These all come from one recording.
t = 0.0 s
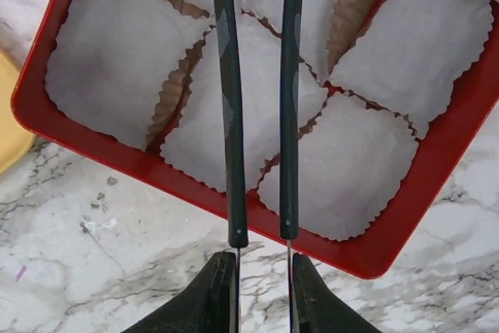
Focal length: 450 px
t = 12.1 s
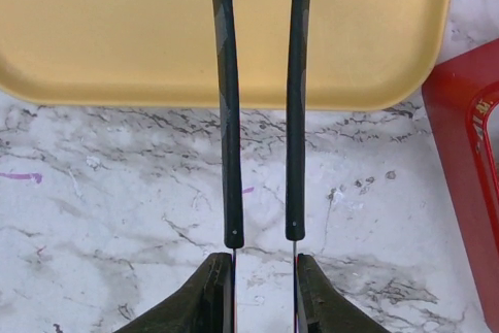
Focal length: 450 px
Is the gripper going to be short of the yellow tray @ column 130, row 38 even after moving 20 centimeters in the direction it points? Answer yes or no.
No

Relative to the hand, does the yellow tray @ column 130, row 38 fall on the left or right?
The yellow tray @ column 130, row 38? left.

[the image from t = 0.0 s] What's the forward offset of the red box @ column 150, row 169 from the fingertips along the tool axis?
7.4 centimeters more.

